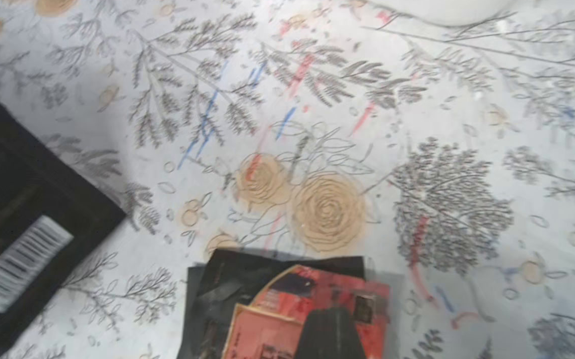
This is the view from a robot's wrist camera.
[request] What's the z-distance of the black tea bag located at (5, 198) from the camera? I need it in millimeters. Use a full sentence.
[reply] From the lens, the black tea bag located at (5, 198) is about 163 millimeters away.
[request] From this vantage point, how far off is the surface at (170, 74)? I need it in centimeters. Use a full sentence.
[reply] The distance between the lens and the surface at (170, 74) is 22.5 centimeters.
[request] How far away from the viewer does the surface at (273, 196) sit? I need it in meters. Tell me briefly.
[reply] The depth of the surface at (273, 196) is 0.188 meters.
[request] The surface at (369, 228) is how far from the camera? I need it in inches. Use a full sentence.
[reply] The distance from the camera to the surface at (369, 228) is 6.7 inches.
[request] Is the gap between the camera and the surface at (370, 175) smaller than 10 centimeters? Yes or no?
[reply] No.
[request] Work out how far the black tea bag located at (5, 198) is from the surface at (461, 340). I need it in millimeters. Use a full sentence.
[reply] Taking depth into account, the black tea bag located at (5, 198) and the surface at (461, 340) are 206 millimeters apart.
